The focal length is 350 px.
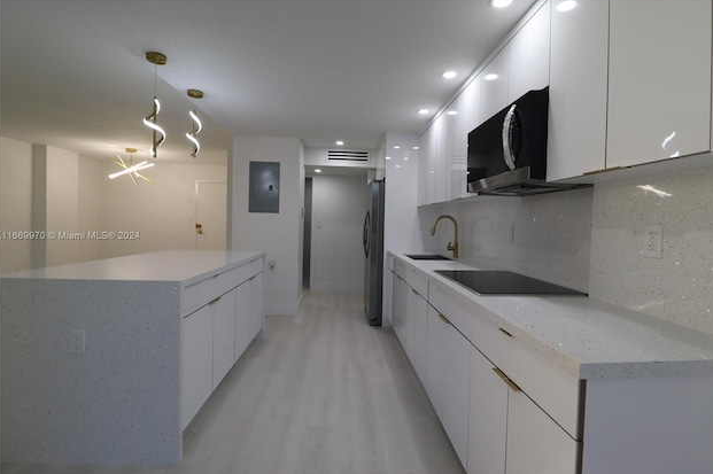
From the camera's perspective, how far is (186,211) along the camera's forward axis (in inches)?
287

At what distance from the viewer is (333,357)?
10.2 ft

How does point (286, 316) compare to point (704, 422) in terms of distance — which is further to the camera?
point (286, 316)

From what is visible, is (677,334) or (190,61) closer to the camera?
(677,334)

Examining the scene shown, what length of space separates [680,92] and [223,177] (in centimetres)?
743

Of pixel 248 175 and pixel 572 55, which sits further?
pixel 248 175

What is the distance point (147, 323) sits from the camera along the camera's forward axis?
66.7 inches

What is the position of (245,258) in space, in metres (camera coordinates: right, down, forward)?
(-0.90, 0.18, 2.82)

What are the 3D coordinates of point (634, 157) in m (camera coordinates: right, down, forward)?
(0.85, -0.24, 1.05)

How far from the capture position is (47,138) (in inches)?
206

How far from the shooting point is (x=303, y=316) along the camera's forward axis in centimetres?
454

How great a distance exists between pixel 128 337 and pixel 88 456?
62 cm

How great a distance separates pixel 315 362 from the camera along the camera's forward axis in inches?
119

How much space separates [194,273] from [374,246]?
8.35ft

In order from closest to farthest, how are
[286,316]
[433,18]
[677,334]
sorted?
[677,334], [433,18], [286,316]

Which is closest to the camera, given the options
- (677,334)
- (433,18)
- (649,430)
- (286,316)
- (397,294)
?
(649,430)

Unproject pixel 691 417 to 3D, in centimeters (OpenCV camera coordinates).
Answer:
(84, 45, 86)

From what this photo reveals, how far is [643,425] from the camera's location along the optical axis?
0.85 meters

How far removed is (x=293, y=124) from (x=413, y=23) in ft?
7.40

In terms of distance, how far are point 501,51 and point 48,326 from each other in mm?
2788

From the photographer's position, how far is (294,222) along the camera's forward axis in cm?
458

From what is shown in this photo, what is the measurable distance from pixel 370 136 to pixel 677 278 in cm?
357

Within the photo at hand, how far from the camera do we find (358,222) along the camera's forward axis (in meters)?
6.40
